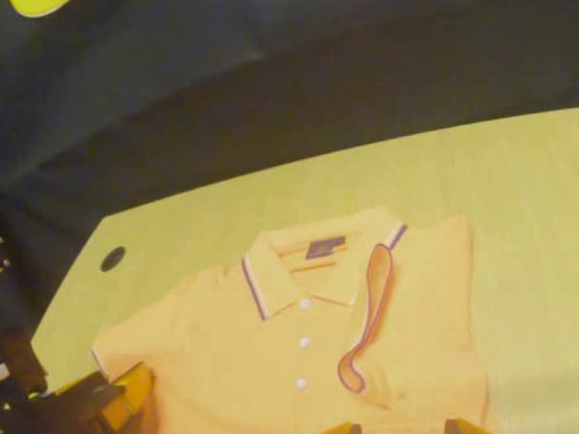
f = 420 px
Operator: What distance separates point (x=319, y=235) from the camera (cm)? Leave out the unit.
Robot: 45.3
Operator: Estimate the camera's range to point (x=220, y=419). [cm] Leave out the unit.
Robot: 31.0
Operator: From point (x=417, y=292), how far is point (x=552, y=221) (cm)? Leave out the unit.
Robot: 15.4
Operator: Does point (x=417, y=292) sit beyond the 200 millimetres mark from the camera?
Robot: yes
